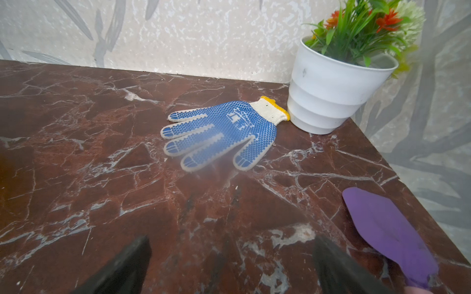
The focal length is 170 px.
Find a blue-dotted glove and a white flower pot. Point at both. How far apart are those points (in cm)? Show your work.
Blue-dotted glove: at (208, 131), depth ≈ 26.5 cm
White flower pot: at (332, 86), depth ≈ 22.1 cm
Offset across the image ≈ 18.0 cm
Depth offset = 26.5 - 22.1 = 4.4 cm
Straight-line distance = √(offset across the image² + depth offset²) = √(18.0² + 4.4²) = 18.5 cm
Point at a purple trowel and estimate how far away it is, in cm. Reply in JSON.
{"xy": [383, 227], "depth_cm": 16.9}
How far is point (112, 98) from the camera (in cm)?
30.7
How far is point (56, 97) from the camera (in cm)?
29.1
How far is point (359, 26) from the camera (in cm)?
19.6
